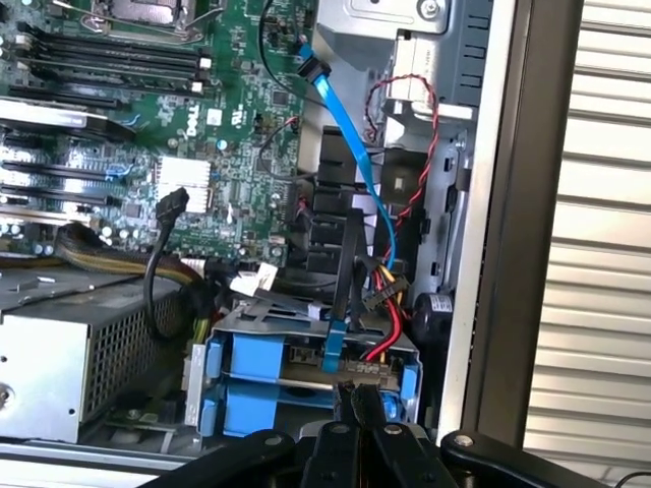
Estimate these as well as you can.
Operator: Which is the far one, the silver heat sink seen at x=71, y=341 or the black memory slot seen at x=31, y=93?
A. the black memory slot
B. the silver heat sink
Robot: A.
